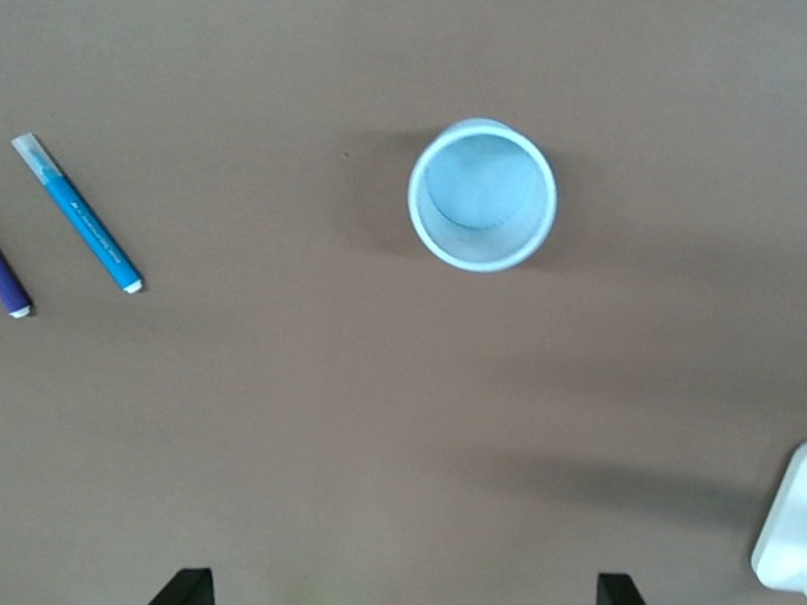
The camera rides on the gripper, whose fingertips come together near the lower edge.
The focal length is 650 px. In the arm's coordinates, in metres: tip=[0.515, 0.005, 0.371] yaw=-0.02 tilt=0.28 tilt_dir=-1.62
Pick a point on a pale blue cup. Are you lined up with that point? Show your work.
Pale blue cup: pixel (484, 195)
Going straight down, the gripper lands at: (439, 247)
Gap right in the image: about 0.035 m
Gap up in the image: about 0.041 m
Image right, in the arm's axes = (cos(yaw), sin(yaw)) = (cos(-0.02), sin(-0.02)) = (1.000, -0.020)
Image up, in the arm's axes = (-sin(yaw), cos(yaw)) = (0.020, 1.000)
Move = gap right * image right + gap up * image up = 0.035 * (1.000, -0.020) + 0.041 * (0.020, 1.000) = (0.036, 0.040) m
New position = tip + move = (0.515, 0.005) + (0.036, 0.040) = (0.551, 0.045) m
Length of the move = sqrt(0.036^2 + 0.040^2) = 0.054 m
Lined up (within 0.02 m)? 0.054 >= 0.02, so no
